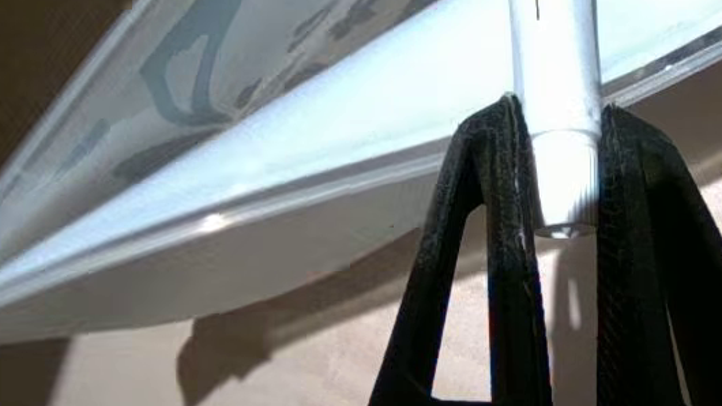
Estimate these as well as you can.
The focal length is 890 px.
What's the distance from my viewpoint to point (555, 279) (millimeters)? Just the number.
243
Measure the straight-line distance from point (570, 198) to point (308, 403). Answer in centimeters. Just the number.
16.0
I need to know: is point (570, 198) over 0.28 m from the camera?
No
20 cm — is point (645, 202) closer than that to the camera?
Yes
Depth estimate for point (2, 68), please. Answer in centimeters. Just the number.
30.9
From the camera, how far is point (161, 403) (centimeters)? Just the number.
27.4
